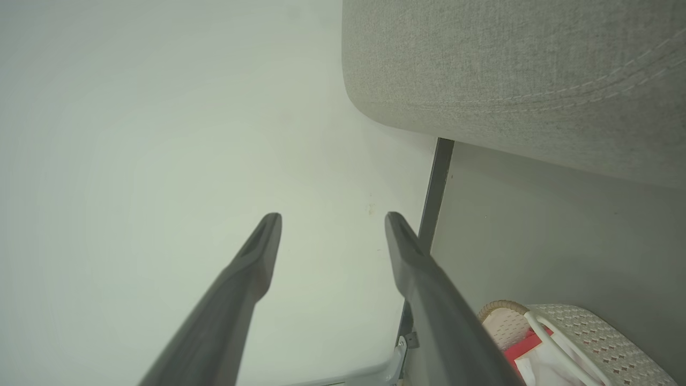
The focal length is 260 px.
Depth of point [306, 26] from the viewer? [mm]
482 mm
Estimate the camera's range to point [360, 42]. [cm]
32.2 cm
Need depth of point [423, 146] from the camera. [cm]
63.6 cm
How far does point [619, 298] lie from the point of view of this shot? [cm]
33.9 cm
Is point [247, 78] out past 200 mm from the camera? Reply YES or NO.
YES
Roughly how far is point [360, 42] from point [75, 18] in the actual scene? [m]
0.489 m
